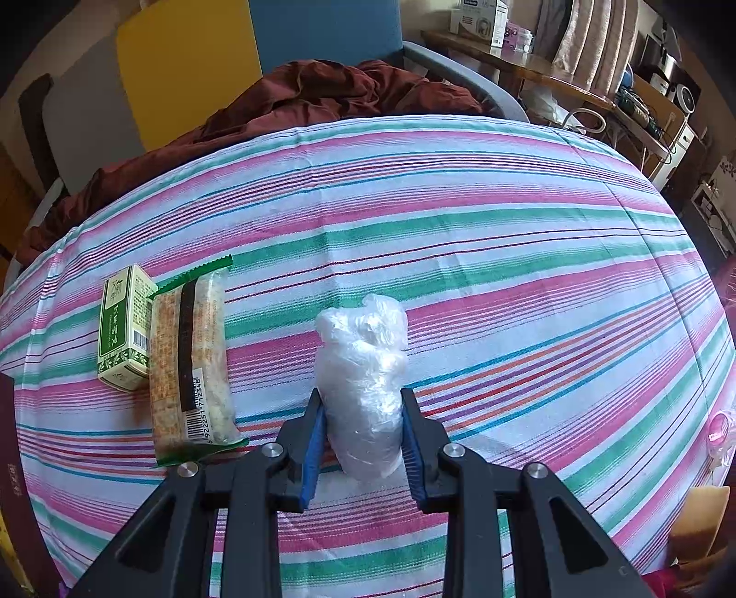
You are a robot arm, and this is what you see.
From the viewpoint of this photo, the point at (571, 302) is 6 in away.
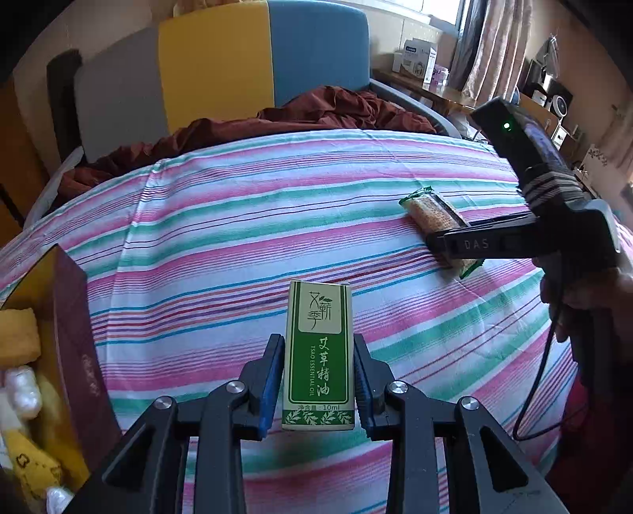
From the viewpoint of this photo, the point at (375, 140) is 13 in away.
